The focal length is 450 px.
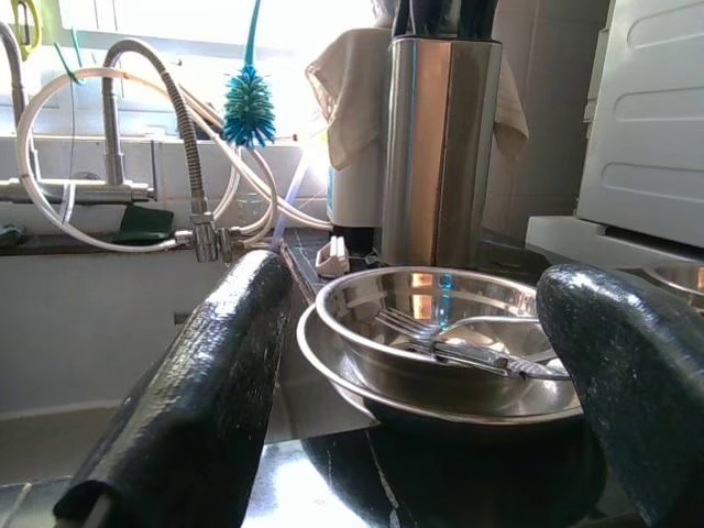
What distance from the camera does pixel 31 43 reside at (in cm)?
53.2

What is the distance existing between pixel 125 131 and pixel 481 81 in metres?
0.495

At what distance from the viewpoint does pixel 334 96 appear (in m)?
0.550

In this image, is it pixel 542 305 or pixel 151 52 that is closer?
pixel 542 305

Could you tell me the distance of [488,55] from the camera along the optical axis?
16.99 inches

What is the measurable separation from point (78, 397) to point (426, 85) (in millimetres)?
610

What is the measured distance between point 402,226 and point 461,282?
170 mm

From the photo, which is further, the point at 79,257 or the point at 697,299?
the point at 79,257

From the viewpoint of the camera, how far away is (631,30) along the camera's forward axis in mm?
537

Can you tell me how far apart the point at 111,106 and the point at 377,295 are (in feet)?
1.470

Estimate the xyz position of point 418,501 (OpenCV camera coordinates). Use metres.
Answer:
(0.027, 0.101, 0.182)

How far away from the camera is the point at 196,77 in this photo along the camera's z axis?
0.623m

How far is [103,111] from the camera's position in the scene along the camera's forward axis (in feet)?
1.763

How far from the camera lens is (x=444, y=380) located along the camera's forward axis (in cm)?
19.9

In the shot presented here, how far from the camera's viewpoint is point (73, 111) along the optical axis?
560mm

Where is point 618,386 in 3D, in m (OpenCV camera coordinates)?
(0.043, 0.021, 0.072)

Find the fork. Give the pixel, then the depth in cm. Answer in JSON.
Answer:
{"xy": [414, 328], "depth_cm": 28.8}

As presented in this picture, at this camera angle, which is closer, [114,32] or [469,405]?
[469,405]
